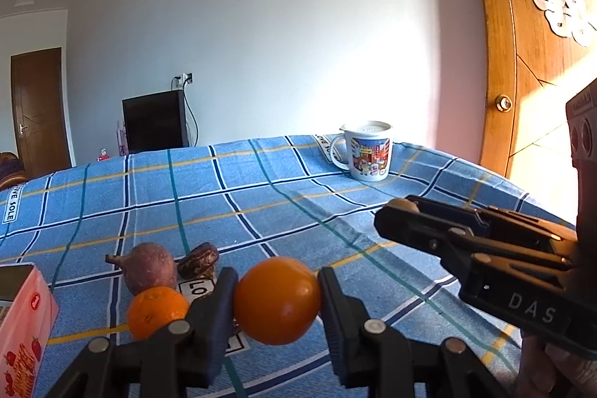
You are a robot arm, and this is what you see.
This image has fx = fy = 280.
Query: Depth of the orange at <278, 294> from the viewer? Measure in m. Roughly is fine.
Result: It's roughly 0.10 m from the lens.
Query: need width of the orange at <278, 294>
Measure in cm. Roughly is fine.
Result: 3 cm
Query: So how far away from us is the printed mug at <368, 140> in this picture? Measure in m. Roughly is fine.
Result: About 0.44 m from the camera.
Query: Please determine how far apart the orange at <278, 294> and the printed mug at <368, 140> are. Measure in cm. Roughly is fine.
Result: Around 40 cm, point to point.
